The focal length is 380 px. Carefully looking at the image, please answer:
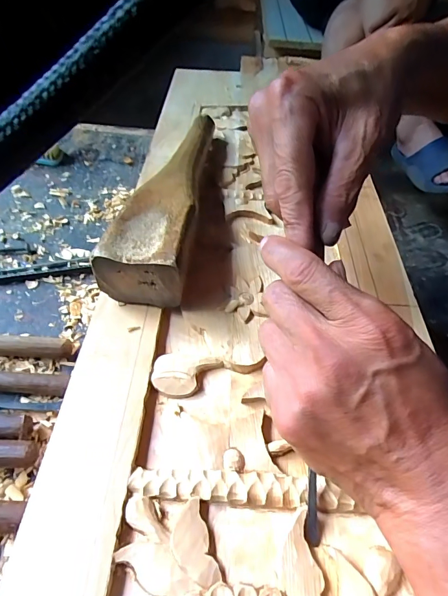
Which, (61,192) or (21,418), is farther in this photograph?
(61,192)

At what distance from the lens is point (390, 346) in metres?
0.17

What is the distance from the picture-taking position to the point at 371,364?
0.567ft

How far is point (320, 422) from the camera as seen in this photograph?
0.597ft

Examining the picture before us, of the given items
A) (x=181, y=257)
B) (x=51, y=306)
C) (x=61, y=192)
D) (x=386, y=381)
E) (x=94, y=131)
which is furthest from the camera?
(x=94, y=131)

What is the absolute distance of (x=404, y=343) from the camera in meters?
0.17

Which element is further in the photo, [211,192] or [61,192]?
[61,192]

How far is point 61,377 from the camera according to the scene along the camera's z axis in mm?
293

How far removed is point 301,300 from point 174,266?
97 millimetres

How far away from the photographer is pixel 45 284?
0.37 m

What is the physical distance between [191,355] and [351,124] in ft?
0.59

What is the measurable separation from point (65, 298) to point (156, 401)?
0.17 m

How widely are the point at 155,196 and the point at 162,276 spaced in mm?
87

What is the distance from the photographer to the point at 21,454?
9.77 inches

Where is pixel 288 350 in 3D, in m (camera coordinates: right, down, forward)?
(0.034, 0.028, 0.202)

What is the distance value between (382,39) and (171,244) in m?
0.19

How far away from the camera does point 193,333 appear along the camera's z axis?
28.9cm

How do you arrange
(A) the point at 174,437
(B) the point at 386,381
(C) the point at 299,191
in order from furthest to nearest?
(A) the point at 174,437
(C) the point at 299,191
(B) the point at 386,381

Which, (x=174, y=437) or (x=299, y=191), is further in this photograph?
(x=174, y=437)

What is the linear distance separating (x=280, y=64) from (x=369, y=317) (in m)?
0.62

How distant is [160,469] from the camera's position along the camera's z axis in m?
0.22

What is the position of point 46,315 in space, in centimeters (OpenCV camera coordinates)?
(-16.3, 1.6, 34.9)

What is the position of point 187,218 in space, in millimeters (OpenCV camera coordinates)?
(-28, -62, 296)
